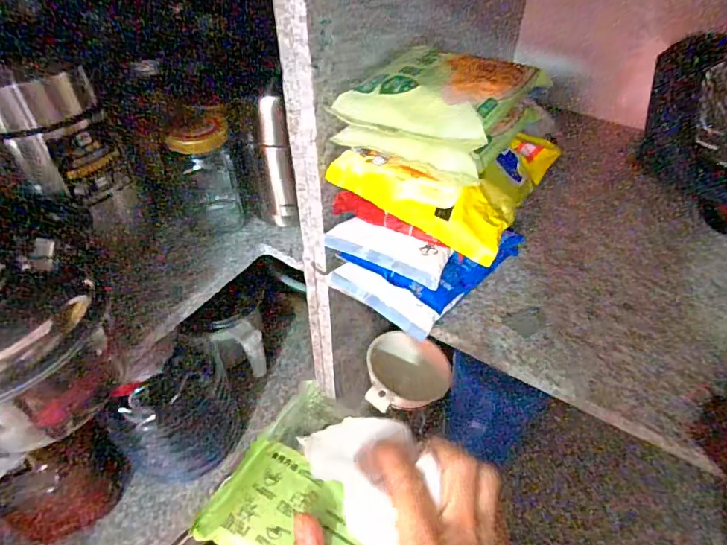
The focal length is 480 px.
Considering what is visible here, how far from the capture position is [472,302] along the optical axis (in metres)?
0.48

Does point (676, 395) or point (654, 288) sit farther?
point (654, 288)

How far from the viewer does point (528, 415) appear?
29.28 inches

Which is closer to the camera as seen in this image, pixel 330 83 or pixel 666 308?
pixel 330 83

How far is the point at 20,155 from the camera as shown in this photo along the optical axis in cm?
41.8

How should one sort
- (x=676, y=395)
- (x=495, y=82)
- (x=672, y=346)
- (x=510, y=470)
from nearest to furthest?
1. (x=495, y=82)
2. (x=676, y=395)
3. (x=672, y=346)
4. (x=510, y=470)

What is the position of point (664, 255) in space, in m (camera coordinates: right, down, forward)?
(0.336, -0.020, 0.533)

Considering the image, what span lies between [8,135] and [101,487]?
1.681ft

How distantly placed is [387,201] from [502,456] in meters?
0.50

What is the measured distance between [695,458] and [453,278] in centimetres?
23.8

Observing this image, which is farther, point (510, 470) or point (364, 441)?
point (510, 470)

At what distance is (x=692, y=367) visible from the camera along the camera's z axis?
1.411 feet

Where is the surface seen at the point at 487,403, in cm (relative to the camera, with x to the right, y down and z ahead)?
(19.3, 20.4, 74.4)

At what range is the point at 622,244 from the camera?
1.806 ft

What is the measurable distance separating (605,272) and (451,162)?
258 mm

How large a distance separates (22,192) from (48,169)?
0.04 metres

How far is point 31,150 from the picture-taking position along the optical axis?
0.41 m

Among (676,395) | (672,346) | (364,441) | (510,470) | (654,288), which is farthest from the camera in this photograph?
(510,470)

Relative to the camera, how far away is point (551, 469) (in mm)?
713

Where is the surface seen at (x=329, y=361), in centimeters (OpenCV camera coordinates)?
(-4.4, 11.6, 62.2)

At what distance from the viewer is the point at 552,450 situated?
28.53 inches

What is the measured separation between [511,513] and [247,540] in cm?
53.2

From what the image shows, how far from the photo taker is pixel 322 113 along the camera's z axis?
1.289 ft
